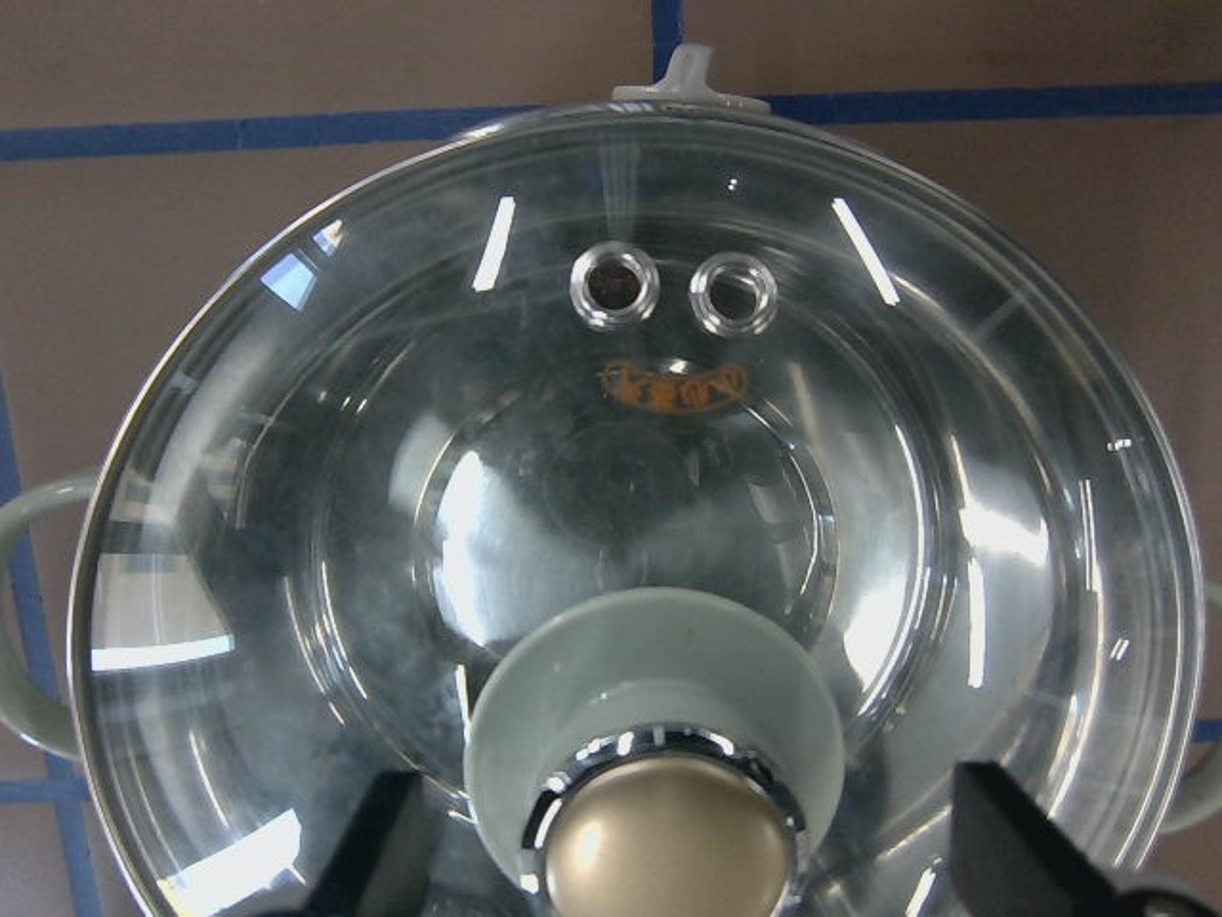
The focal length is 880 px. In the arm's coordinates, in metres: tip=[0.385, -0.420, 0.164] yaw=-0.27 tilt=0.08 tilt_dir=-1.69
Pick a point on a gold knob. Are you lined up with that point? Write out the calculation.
Gold knob: pixel (669, 835)
Spot straight below the gripper: (682, 784)
Gap right in the image: about -0.005 m
Gap up in the image: about 0.009 m (measured in the arm's xy plane; from this camera angle, the point appears below the landing spot)
Image right, in the arm's axes = (cos(yaw), sin(yaw)) = (cos(-0.27), sin(-0.27)) = (0.964, -0.267)
Image up, in the arm's axes = (-sin(yaw), cos(yaw)) = (0.267, 0.964)
Move = gap right * image right + gap up * image up = -0.005 * (0.964, -0.267) + 0.009 * (0.267, 0.964) = (-0.002, 0.010) m
New position = tip + move = (0.385, -0.420) + (-0.002, 0.010) = (0.383, -0.410) m
Distance to move = sqrt((-0.002)^2 + 0.010^2) = 0.010 m
Lined up (within 0.02 m)? 0.010 < 0.02, so yes
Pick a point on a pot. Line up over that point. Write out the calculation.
Pot: pixel (646, 419)
Spot straight below the gripper: (682, 784)
Gap right in the image: about -0.002 m
Gap up in the image: about 0.056 m
Image right, in the arm's axes = (cos(yaw), sin(yaw)) = (cos(-0.27), sin(-0.27)) = (0.964, -0.267)
Image up, in the arm's axes = (-sin(yaw), cos(yaw)) = (0.267, 0.964)
Move = gap right * image right + gap up * image up = -0.002 * (0.964, -0.267) + 0.056 * (0.267, 0.964) = (0.013, 0.055) m
New position = tip + move = (0.385, -0.420) + (0.013, 0.055) = (0.398, -0.365) m
Distance to move = sqrt(0.013^2 + 0.055^2) = 0.057 m
Lined up to begin with (within 0.02 m)? 0.057 >= 0.02, so no
